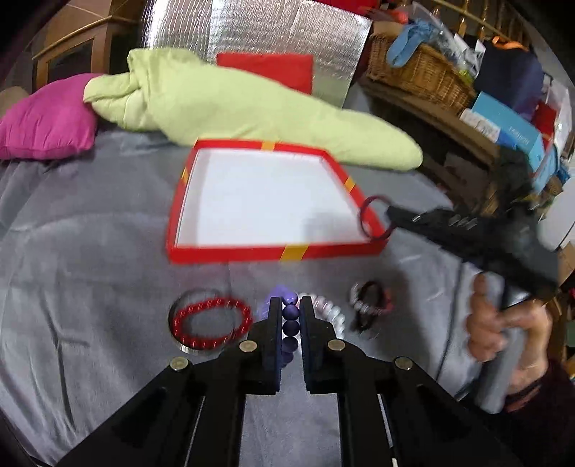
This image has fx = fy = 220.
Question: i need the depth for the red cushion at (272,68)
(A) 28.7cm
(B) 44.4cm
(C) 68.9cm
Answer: (C) 68.9cm

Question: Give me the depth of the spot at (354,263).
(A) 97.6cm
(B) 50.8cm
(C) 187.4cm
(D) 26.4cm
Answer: (D) 26.4cm

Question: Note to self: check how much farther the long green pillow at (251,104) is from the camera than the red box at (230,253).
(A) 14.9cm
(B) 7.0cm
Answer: (A) 14.9cm

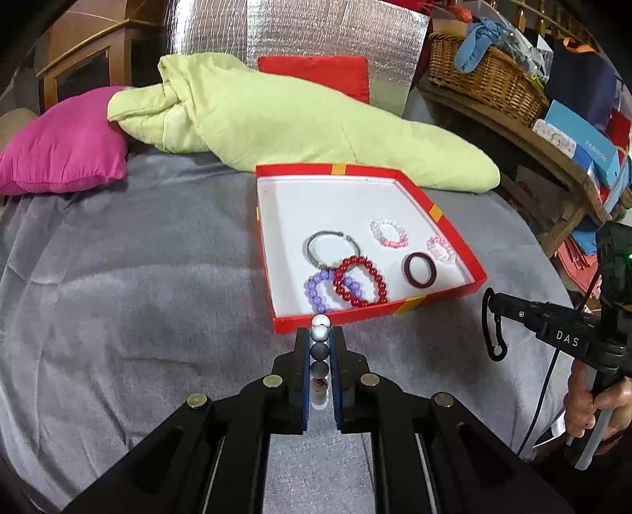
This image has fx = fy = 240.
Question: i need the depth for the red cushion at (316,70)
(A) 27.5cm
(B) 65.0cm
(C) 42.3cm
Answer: (B) 65.0cm

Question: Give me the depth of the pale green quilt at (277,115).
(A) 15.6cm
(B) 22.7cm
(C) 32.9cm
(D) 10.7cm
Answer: (C) 32.9cm

